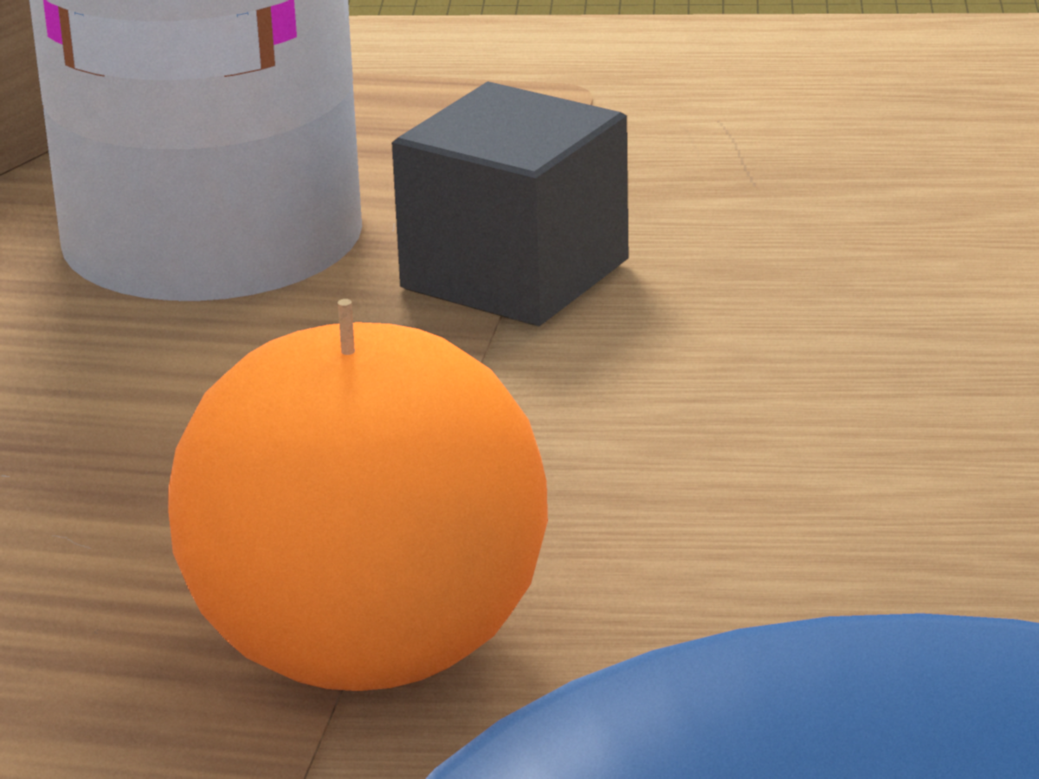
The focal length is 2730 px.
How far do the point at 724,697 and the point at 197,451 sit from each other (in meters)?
0.105

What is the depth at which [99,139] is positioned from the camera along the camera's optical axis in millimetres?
644

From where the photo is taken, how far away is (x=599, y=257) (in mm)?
656

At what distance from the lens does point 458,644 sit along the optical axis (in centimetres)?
49.8

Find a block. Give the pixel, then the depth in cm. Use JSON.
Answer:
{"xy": [512, 202], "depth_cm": 62.8}

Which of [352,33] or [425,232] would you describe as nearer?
[425,232]

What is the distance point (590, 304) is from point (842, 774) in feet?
0.655

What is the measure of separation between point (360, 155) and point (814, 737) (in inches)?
11.48

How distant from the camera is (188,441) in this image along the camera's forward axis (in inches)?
19.73

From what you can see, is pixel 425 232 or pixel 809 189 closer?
pixel 425 232

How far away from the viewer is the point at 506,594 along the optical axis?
19.66 inches

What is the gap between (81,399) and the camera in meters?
0.618

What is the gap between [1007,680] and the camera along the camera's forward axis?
488 mm

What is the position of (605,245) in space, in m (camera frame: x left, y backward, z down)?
(-0.021, -0.657, -0.035)

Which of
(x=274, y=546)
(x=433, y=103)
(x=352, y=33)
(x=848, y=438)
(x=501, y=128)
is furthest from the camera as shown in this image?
(x=352, y=33)

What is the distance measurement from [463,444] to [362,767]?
0.063 metres

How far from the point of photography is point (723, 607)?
0.540 metres

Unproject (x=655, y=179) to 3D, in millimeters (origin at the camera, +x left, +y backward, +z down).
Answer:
(-36, -713, -55)
